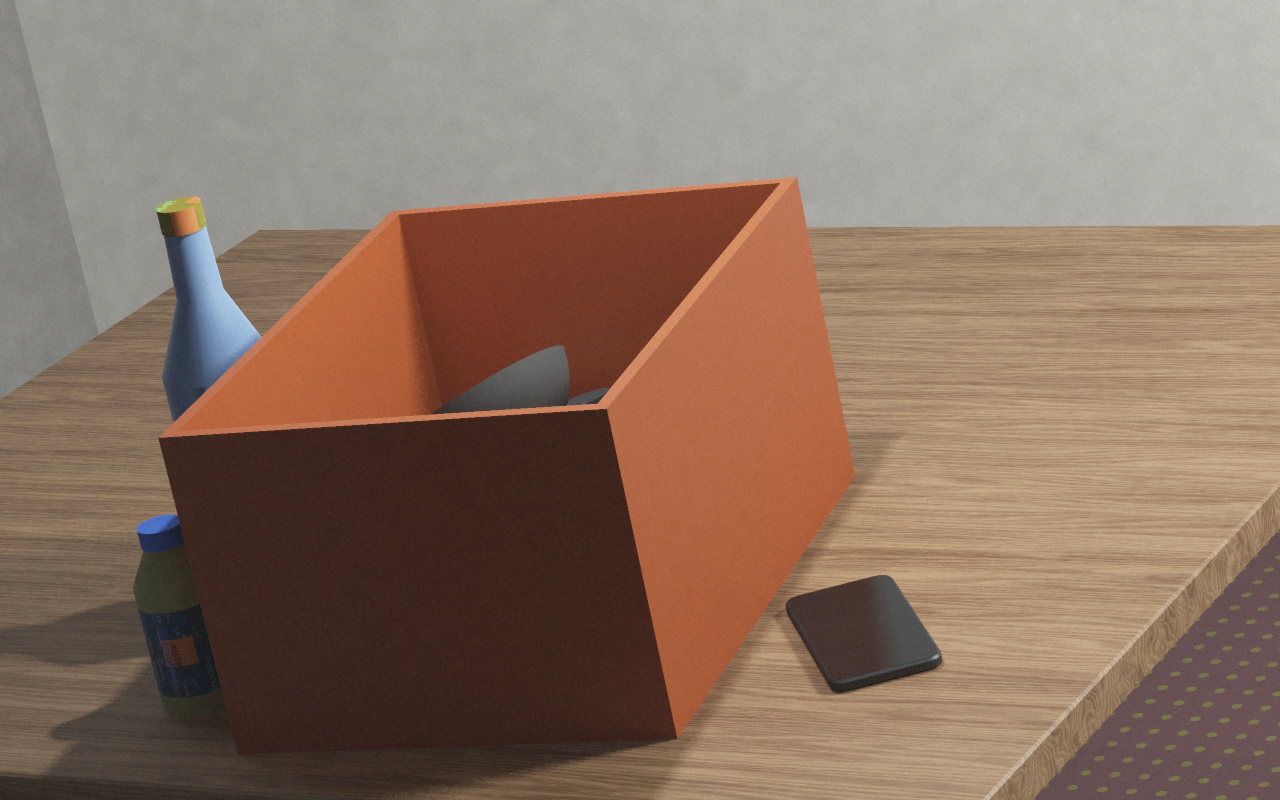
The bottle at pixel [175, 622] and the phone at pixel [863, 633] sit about 45 cm from each other.
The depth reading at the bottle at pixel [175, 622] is 291 cm.
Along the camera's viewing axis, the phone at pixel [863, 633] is 282 cm out.
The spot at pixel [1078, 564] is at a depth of 288 cm.
